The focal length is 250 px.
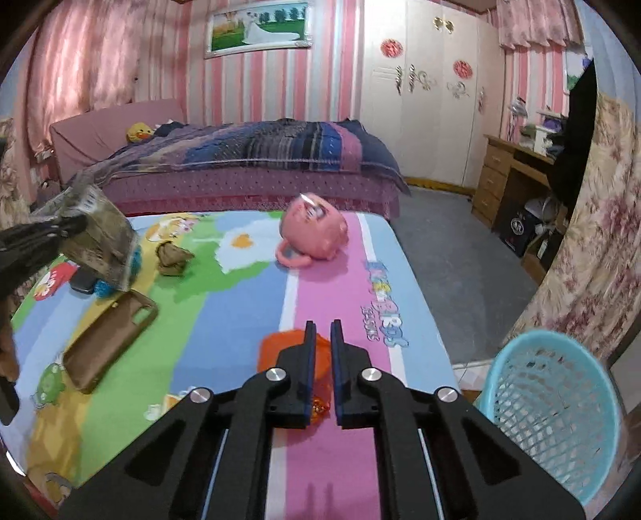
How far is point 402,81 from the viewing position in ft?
5.80

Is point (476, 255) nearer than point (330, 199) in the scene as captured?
No

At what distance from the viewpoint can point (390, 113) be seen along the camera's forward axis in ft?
6.46

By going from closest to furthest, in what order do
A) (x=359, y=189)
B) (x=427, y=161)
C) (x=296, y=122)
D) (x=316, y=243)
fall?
1. (x=316, y=243)
2. (x=359, y=189)
3. (x=296, y=122)
4. (x=427, y=161)

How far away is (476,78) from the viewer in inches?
63.10

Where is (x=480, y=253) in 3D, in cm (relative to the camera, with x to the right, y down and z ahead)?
(102.3, -6.1, 135.0)

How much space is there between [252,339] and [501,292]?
129.9cm

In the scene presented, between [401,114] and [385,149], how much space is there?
134.0 cm

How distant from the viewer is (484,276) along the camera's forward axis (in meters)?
1.15

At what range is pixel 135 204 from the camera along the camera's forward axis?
1.08 m

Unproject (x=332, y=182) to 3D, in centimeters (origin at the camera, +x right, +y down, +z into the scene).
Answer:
(4.5, -34.1, 101.4)

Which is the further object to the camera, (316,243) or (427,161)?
(427,161)

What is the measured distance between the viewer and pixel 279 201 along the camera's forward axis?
1076 mm

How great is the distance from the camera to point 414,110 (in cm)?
192.4

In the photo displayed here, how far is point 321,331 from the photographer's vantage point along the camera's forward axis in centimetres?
23.8

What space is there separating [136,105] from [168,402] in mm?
2871

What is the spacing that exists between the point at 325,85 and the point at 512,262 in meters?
2.60

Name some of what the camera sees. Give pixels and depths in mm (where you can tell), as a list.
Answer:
- crumpled orange plastic bag (277, 348)
- cartoon tablecloth (224, 320): 245 mm
- blue mesh basket (561, 419)
